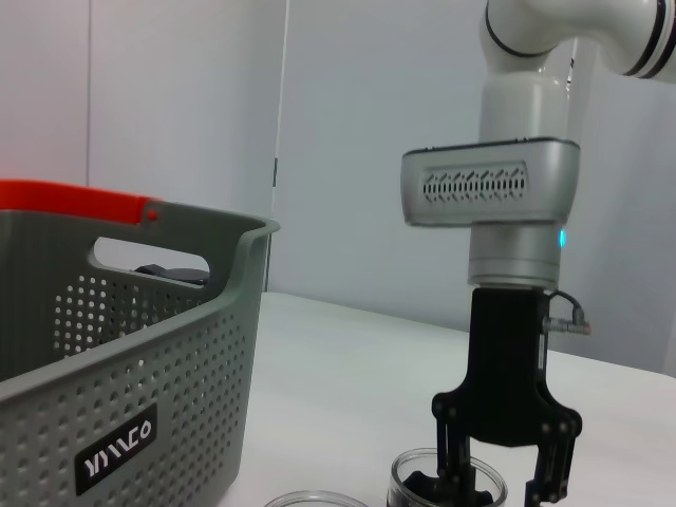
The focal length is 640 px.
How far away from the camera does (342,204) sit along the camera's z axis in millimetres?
963

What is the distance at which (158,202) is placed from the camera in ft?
1.669

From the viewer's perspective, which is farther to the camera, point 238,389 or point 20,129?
point 20,129

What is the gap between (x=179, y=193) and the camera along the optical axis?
76.7 centimetres

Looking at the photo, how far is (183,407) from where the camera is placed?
0.365 meters

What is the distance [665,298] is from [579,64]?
0.327 m

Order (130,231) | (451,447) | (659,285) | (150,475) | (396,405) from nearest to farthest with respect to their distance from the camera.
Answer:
(150,475) → (451,447) → (130,231) → (396,405) → (659,285)

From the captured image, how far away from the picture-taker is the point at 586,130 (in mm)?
848

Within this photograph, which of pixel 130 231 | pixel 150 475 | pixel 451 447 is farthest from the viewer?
pixel 130 231

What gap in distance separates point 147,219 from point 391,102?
50.0cm

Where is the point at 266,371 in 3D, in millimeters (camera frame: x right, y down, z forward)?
(-70, 123, 699)

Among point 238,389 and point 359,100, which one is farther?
point 359,100

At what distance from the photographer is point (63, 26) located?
0.566 meters

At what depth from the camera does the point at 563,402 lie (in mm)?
695

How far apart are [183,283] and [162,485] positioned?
0.185 metres

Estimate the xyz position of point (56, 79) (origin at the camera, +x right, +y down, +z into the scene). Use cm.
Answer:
(-24.1, -15.6, 56.9)

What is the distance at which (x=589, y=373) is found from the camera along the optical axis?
0.794 metres

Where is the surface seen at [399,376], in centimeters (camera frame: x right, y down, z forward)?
(7.7, 13.3, 72.2)

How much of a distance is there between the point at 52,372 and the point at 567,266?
2.499ft

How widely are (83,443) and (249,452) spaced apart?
0.832 ft

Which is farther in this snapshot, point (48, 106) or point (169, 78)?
point (169, 78)

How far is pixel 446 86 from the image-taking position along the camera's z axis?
888mm

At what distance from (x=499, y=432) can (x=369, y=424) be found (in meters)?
0.227
